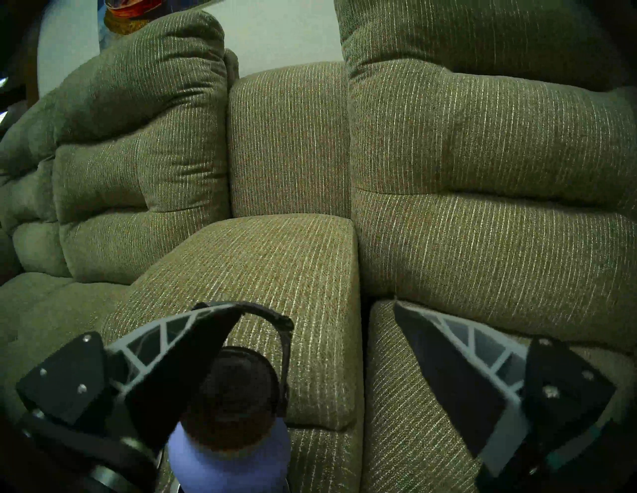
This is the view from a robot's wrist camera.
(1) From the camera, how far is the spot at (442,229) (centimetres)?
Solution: About 38.1 centimetres
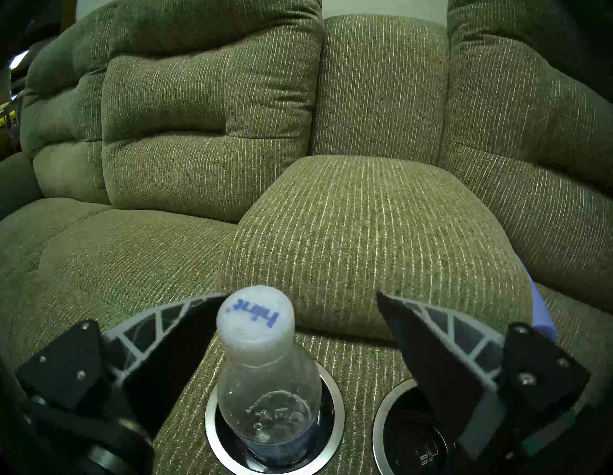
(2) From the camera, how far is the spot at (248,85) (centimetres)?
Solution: About 43.2 centimetres
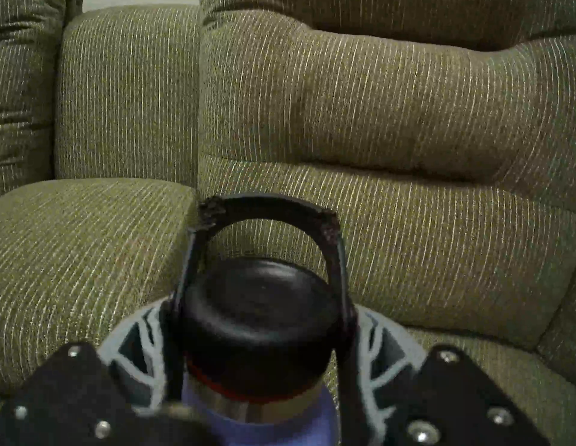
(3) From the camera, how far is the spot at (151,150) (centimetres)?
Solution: About 52.0 centimetres
